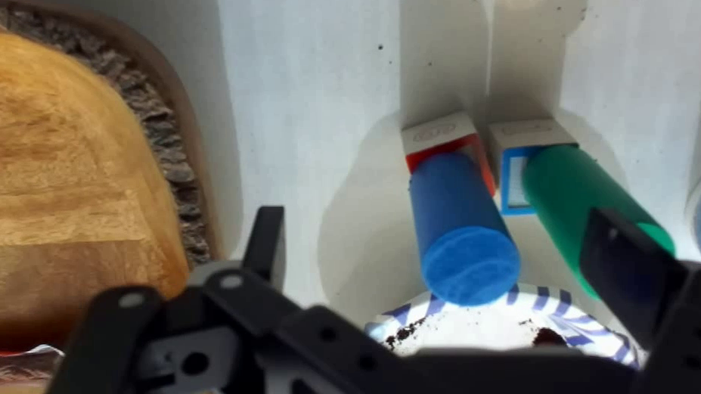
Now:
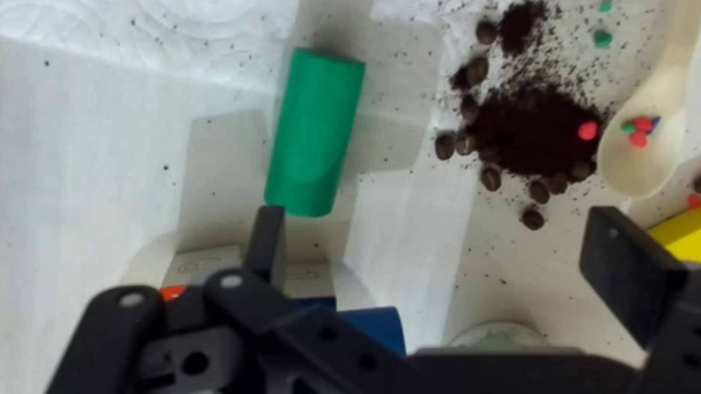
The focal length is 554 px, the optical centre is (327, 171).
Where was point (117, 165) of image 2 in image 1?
[334, 55]
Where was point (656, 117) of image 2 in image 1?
out of view
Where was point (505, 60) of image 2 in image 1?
out of view
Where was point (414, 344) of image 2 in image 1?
[658, 187]
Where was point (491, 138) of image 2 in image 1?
out of view
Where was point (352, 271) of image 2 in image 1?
[583, 119]
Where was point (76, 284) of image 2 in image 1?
[314, 175]
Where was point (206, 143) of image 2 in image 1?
[416, 13]
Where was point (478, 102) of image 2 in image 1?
out of view
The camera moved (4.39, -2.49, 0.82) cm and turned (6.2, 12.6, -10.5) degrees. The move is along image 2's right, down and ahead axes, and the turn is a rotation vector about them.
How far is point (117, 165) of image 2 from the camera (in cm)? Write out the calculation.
Same point in image 1: (334, 55)
Lens distortion: small
Corrected for the turn = (334, 55) rotated by (-6.2, -12.6, 10.5) degrees = (228, 107)
Shift in x = 228 - 117 = 111 px
Pixels from centre = 228 - 327 = -99 px
Depth = (focal length · move right - pixels from centre · move ahead) / shift = (554 · 4.39 - (-99) · 0.82) / 111 = (2432.06 - (-81.18)) / 111 = 2513.24 / 111 = 22.6 cm
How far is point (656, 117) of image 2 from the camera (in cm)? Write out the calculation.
Same point in image 1: out of view, so can't triangulate
Depth ≈ 23.4 cm
